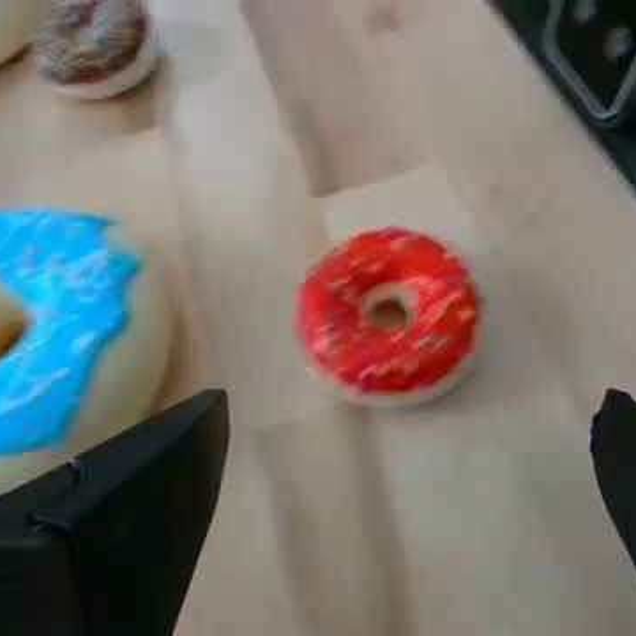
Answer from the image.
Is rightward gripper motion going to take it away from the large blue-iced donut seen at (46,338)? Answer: Yes
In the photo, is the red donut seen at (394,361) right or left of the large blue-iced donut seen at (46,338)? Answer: Right
